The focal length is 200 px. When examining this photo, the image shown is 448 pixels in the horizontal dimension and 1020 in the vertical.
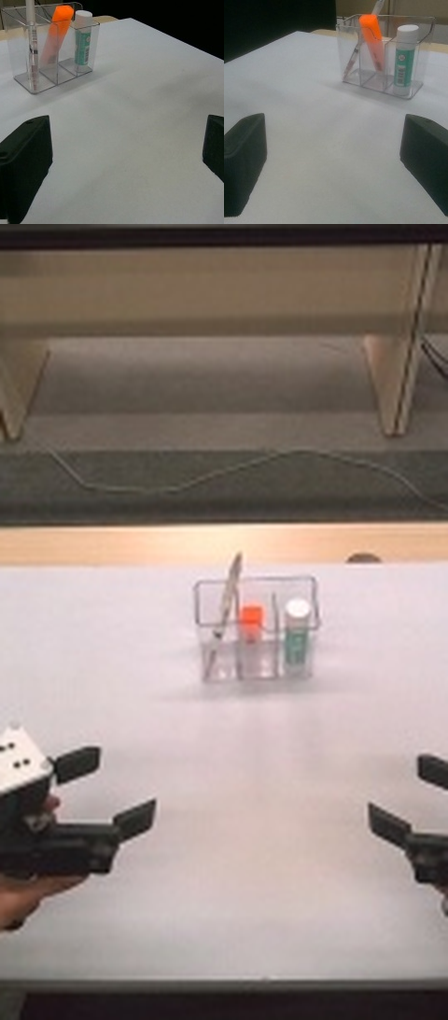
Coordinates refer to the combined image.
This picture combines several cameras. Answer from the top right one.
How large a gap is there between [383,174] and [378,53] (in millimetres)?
169

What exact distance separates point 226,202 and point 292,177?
0.548ft

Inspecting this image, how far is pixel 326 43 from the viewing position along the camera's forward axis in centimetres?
54.2

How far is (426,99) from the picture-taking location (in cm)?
31.3

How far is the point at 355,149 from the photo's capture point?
9.80 inches

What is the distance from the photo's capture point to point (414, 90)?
1.038 feet

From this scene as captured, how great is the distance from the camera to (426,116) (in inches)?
11.24

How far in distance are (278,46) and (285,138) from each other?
1.226 feet

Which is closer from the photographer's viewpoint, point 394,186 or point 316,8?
point 394,186

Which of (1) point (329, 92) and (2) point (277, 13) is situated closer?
(1) point (329, 92)

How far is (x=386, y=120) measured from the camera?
0.285 meters

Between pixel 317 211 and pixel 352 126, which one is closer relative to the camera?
pixel 317 211

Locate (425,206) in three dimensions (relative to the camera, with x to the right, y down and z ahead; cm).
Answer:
(8.0, 8.6, 19.1)

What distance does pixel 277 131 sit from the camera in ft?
0.935

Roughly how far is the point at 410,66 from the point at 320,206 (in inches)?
8.26

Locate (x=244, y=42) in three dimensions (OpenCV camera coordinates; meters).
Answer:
(-0.415, -0.318, 0.884)

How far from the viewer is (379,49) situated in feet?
0.964
